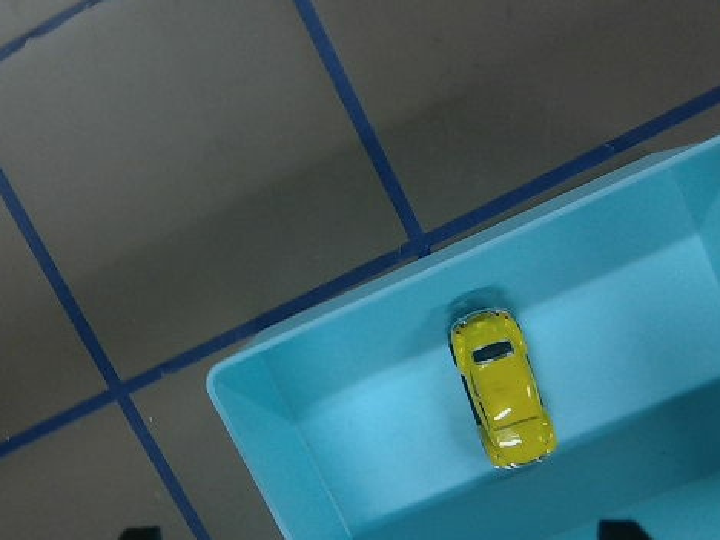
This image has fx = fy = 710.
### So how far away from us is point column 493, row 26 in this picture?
Maybe 0.46 meters.

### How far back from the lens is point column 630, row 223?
Depth: 0.48 meters.

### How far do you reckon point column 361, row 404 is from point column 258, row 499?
Roughly 0.11 meters.

